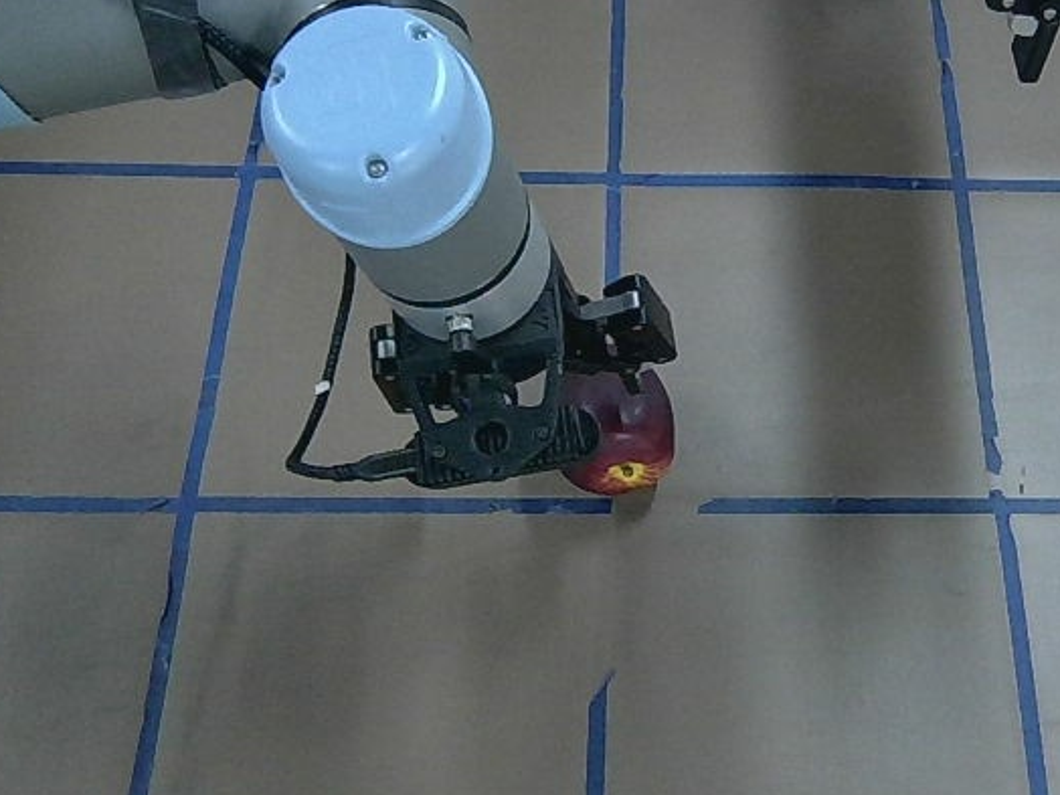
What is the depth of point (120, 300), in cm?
90.5
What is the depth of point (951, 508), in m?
0.861
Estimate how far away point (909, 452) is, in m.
0.876
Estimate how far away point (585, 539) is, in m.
0.841
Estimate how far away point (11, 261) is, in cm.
91.4
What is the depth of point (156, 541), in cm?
82.9
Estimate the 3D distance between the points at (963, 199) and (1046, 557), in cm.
26.3
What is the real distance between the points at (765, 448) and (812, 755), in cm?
18.6
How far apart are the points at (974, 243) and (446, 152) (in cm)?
53.5
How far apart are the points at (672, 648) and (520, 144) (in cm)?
37.0
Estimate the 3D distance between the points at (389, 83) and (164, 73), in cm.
11.8
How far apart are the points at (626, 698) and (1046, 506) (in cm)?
28.2
